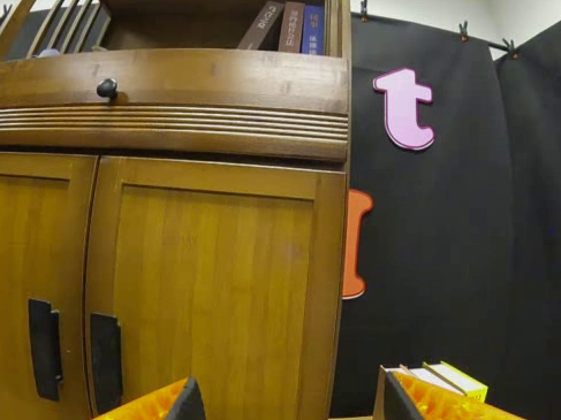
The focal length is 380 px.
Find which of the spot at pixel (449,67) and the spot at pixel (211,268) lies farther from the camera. The spot at pixel (449,67)
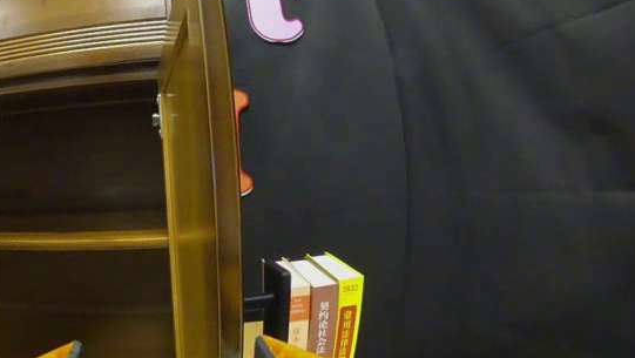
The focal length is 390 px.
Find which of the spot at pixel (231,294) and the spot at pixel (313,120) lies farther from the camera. The spot at pixel (313,120)
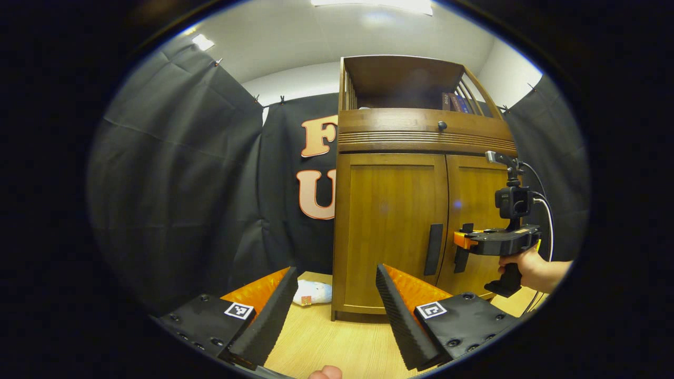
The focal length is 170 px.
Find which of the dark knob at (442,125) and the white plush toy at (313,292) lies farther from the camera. The white plush toy
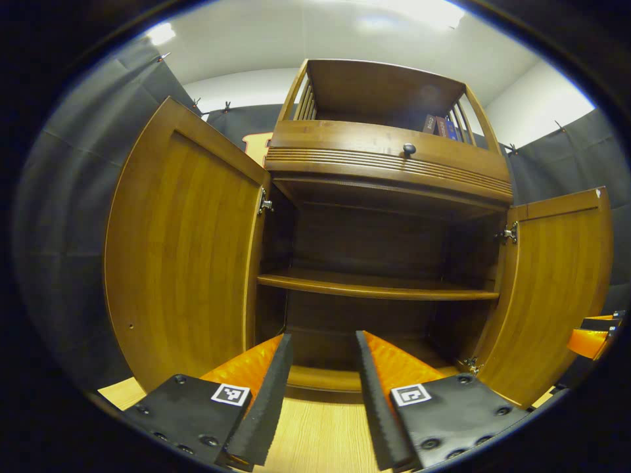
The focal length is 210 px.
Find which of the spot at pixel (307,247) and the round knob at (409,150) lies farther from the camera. The spot at pixel (307,247)
